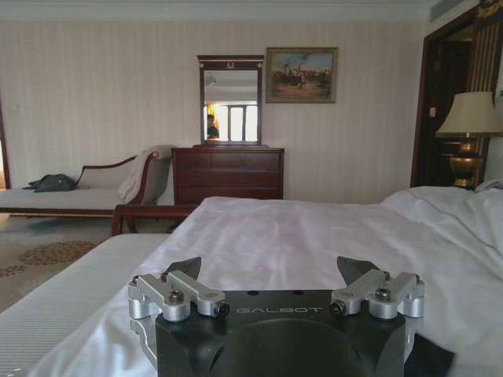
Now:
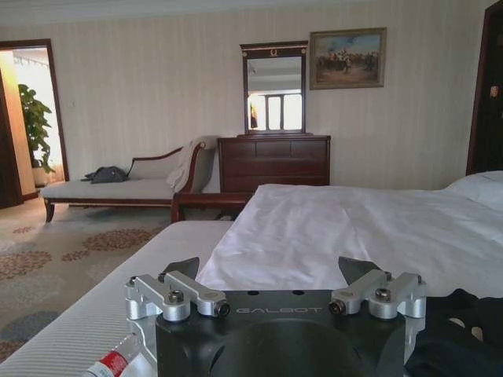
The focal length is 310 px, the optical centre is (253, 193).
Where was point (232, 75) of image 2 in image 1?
[188, 85]
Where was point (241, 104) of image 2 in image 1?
[198, 114]
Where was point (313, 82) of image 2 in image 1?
[269, 95]
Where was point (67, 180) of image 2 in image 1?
[8, 188]
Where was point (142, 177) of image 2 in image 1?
[92, 186]
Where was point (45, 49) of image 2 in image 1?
out of view
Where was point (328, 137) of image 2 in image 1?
[282, 150]
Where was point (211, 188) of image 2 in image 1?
[166, 198]
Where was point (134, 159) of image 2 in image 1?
[84, 167]
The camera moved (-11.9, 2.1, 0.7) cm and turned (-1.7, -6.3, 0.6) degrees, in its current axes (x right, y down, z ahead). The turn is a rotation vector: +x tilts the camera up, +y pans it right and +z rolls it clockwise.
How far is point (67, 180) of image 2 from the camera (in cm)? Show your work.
In image 1: (8, 188)
Lens distortion: small
Corrected for the turn = (8, 188) rotated by (1.7, 6.3, -0.6) degrees = (59, 182)
Shift in x = 59 − 67 = -8 px, too small to triangulate
Estimated depth ≈ 399.8 cm
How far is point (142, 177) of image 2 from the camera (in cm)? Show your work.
In image 1: (92, 186)
Lens distortion: small
Corrected for the turn = (92, 186) rotated by (1.7, 6.3, -0.6) degrees = (133, 179)
Shift in x = 133 − 142 = -9 px, too small to triangulate
Estimated depth ≈ 373.3 cm
